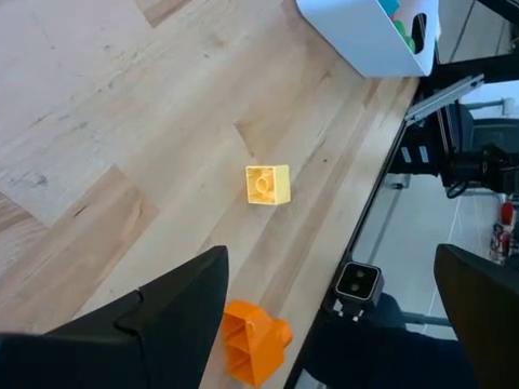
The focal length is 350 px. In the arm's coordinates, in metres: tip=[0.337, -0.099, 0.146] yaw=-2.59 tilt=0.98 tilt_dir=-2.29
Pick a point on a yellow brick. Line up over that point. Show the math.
Yellow brick: at (268, 184)
Going straight down, the gripper lands at: (96, 215)
Offset right in the picture: about 0.126 m
Offset up in the picture: about 0.012 m
Picture right, in the arm's axes = (cos(yaw), sin(yaw)) = (cos(-2.59), sin(-2.59)) = (-0.852, -0.524)
Picture up, in the arm's axes = (-sin(yaw), cos(yaw)) = (0.524, -0.852)
Move = offset right * picture right + offset up * picture up = 0.126 * (-0.852, -0.524) + 0.012 * (0.524, -0.852) = (-0.101, -0.076) m
Target = tip + move = (0.337, -0.099) + (-0.101, -0.076) = (0.236, -0.175) m
Length of the move = sqrt((-0.101)^2 + (-0.076)^2) = 0.126 m
Lined up before the move (within 0.02 m)? 0.126 >= 0.02, so no
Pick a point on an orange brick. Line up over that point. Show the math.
Orange brick: at (252, 337)
Going straight down, the gripper lands at: (96, 215)
Offset right in the picture: about 0.095 m
Offset up in the picture: about -0.105 m
Picture right, in the arm's axes = (cos(yaw), sin(yaw)) = (cos(-2.59), sin(-2.59)) = (-0.852, -0.524)
Picture up, in the arm's axes = (-sin(yaw), cos(yaw)) = (0.524, -0.852)
Move = offset right * picture right + offset up * picture up = 0.095 * (-0.852, -0.524) + (-0.105) * (0.524, -0.852) = (-0.136, 0.040) m
Target = tip + move = (0.337, -0.099) + (-0.136, 0.040) = (0.201, -0.059) m
Length of the move = sqrt((-0.136)^2 + 0.040^2) = 0.142 m
Lined up before the move (within 0.02 m)? 0.142 >= 0.02, so no
